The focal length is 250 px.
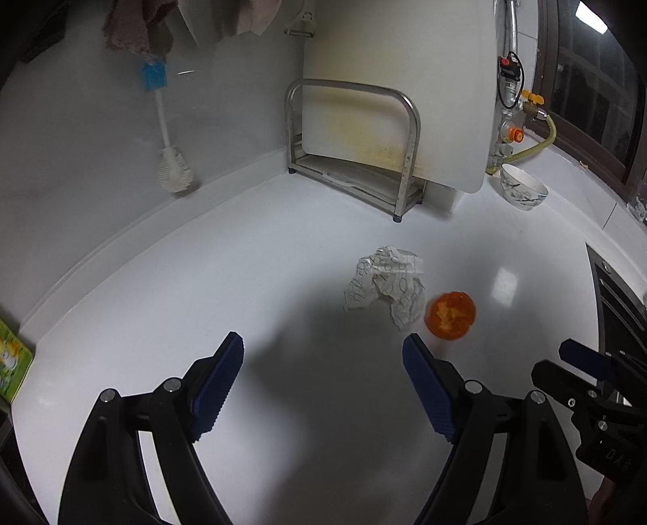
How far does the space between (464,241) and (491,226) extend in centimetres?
8.5

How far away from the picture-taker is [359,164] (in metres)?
0.376

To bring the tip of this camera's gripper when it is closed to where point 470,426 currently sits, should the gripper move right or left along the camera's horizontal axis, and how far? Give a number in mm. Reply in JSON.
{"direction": "right", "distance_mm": 43}

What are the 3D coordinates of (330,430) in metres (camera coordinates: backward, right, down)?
(-0.153, 0.005, 0.115)

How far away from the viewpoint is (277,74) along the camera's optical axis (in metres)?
0.279

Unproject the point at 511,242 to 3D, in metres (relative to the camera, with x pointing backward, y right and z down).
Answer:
(-0.301, 0.290, -0.046)

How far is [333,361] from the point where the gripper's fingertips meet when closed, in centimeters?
7.2

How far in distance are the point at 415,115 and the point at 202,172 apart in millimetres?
281

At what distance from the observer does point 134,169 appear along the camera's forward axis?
0.716 feet

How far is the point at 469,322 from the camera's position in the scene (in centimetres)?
18.4

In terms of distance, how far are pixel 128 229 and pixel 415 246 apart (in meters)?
0.371

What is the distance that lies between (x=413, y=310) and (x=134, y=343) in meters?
0.273

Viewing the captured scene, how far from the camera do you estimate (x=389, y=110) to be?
9.30 inches

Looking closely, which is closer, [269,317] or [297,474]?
[297,474]

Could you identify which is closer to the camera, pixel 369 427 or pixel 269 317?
pixel 369 427

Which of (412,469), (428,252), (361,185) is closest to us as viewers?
(412,469)

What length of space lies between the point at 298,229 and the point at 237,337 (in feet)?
0.702

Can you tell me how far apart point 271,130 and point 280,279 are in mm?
256

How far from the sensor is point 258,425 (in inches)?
6.03

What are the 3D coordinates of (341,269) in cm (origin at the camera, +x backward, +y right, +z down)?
(-25.8, 1.9, -0.2)

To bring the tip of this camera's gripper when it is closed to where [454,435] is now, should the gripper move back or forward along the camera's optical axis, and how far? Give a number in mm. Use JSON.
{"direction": "back", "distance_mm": 76}

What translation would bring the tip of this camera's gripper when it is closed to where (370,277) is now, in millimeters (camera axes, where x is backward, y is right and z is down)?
(-65, 37, -30)

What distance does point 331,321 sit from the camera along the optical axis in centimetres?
21.7

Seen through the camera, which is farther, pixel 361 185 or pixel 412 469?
pixel 361 185

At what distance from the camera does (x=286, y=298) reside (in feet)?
0.762

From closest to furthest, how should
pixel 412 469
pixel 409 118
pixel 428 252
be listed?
pixel 412 469 → pixel 409 118 → pixel 428 252

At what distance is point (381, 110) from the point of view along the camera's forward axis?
243 millimetres
